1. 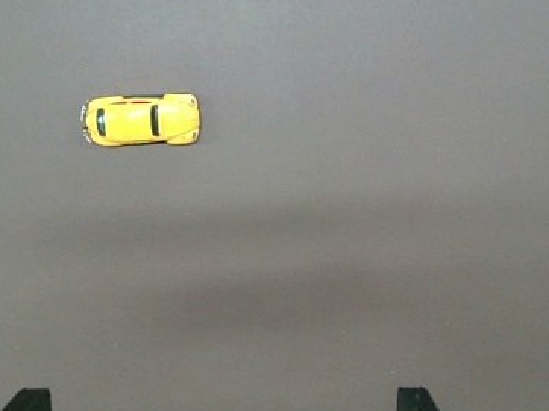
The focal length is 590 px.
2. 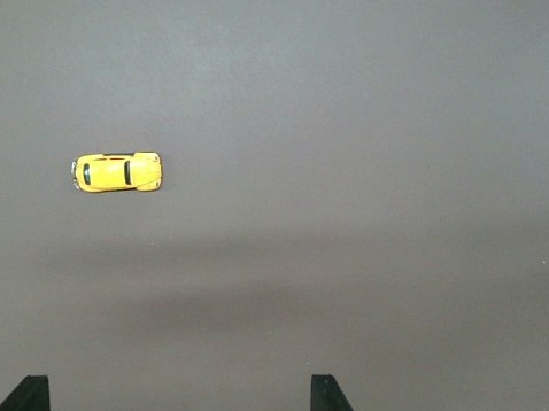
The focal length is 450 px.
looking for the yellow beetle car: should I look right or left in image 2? left
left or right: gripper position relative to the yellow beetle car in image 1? right
